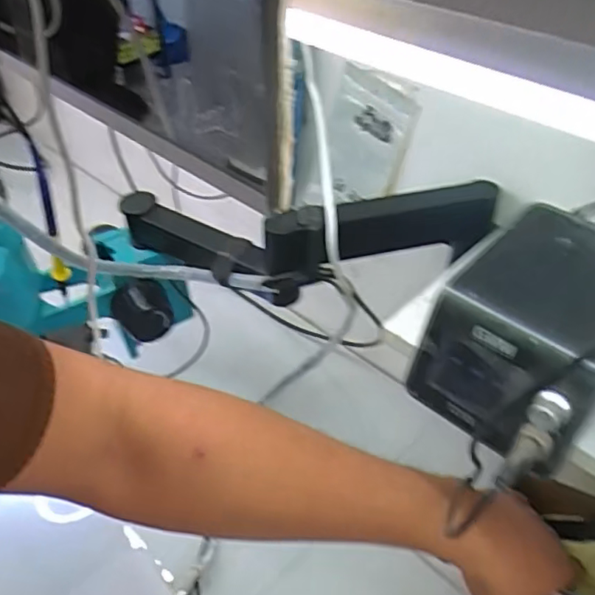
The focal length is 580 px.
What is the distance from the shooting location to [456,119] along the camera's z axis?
482mm

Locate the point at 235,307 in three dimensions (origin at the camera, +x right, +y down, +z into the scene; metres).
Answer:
(-0.083, 0.013, 0.776)

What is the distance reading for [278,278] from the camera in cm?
45.1

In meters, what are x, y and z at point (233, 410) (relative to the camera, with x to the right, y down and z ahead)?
(-0.038, 0.066, 0.338)

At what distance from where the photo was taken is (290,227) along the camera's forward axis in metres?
0.431

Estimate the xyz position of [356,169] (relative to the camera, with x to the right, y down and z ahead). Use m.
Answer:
(0.061, -0.132, 0.595)

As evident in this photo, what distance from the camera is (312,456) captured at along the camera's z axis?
0.343 metres

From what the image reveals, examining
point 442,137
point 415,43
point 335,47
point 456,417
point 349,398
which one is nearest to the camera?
point 415,43

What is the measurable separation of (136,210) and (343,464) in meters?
0.294

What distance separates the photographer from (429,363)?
31.2 cm

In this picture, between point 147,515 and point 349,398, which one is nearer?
point 147,515

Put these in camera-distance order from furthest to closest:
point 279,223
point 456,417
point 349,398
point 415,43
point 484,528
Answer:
point 349,398 → point 279,223 → point 484,528 → point 456,417 → point 415,43

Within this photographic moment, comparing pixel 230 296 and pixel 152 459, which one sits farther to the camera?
pixel 230 296

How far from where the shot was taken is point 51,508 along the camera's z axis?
2.250 feet

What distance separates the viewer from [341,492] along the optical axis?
0.343 m

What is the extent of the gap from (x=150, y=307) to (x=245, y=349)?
0.292 m

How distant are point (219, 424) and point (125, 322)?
25.4cm

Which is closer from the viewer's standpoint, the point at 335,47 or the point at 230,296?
the point at 335,47

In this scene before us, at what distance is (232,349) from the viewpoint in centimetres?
80.7

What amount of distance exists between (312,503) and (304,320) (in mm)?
450

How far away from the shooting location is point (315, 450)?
34.8 centimetres

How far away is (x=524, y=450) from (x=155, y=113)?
24.4 centimetres

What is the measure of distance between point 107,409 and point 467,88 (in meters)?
0.234
